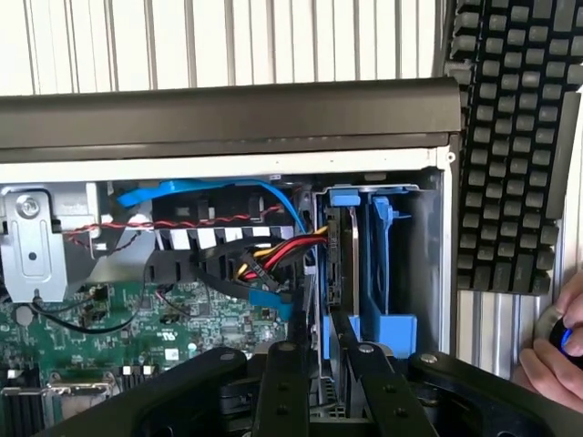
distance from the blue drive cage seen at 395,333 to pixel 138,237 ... 269mm.
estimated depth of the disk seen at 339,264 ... 211mm.
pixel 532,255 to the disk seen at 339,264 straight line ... 230mm.
